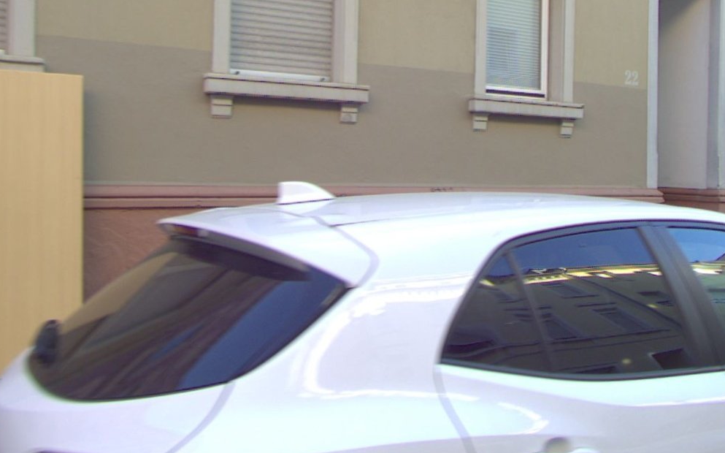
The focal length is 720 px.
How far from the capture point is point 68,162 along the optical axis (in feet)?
16.3

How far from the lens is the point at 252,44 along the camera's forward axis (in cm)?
595

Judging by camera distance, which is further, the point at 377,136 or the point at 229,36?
the point at 377,136

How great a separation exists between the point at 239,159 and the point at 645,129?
485cm

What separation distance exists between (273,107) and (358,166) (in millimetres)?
947

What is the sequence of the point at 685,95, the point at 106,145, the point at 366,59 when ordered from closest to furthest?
the point at 106,145, the point at 366,59, the point at 685,95

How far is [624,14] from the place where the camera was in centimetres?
781

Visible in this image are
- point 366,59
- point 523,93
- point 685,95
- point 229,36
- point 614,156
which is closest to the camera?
point 229,36

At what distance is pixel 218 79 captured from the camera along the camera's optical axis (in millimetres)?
5544

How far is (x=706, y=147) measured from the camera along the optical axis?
8.82m

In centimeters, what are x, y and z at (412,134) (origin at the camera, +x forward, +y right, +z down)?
(660, 46, -82)

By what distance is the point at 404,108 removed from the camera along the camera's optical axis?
21.4 ft

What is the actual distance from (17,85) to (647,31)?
21.6 ft

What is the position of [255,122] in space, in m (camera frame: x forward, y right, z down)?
(5.83, -0.87, -0.82)

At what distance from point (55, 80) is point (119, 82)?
0.49 metres

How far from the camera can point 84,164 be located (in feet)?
17.0

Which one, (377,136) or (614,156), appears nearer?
(377,136)

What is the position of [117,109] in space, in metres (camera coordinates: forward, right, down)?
(5.34, -1.83, -0.84)

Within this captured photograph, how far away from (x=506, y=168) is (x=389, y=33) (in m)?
1.82

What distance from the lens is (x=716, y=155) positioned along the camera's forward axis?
879 cm

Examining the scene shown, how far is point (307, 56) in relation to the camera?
20.4 ft

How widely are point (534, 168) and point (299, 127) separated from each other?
2.65m
